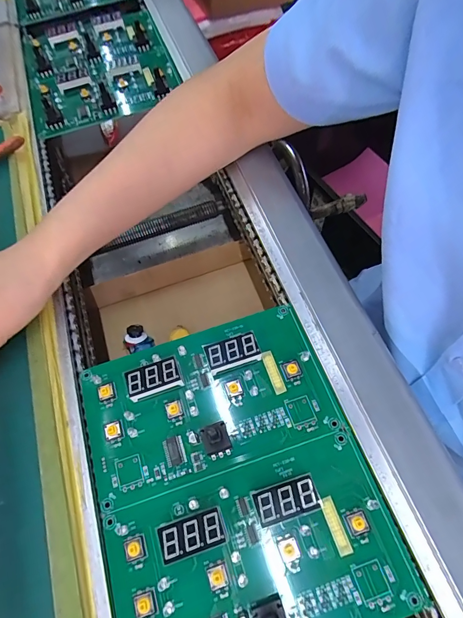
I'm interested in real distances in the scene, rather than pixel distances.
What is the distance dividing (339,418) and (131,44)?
19.68 inches

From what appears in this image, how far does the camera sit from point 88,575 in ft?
0.68

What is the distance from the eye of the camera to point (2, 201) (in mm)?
398

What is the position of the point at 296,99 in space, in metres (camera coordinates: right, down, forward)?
(0.047, -0.149, 0.270)

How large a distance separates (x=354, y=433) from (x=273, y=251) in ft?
0.50

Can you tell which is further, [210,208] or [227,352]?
[210,208]

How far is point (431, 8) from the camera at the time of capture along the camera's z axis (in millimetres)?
186

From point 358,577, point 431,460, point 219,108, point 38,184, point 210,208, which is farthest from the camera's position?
point 210,208

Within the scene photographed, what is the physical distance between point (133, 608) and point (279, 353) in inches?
7.03

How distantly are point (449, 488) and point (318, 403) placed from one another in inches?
3.47

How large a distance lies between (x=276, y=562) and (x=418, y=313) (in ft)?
0.60

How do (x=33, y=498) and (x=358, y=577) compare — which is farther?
(x=33, y=498)

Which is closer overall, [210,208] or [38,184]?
[38,184]

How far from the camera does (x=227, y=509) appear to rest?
0.23 metres

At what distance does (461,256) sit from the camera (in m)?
0.22

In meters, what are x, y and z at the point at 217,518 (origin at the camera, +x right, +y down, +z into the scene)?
(-0.009, 0.124, 0.214)

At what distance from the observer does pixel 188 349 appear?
27.5cm

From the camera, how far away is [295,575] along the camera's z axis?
0.684 feet

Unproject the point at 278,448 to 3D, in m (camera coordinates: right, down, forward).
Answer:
(0.031, 0.093, 0.240)

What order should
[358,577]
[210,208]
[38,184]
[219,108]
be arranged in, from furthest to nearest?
[210,208]
[38,184]
[219,108]
[358,577]

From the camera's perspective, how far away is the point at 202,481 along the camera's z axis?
0.765 ft

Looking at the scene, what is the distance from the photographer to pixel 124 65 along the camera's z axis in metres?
0.43

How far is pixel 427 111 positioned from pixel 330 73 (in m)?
0.08
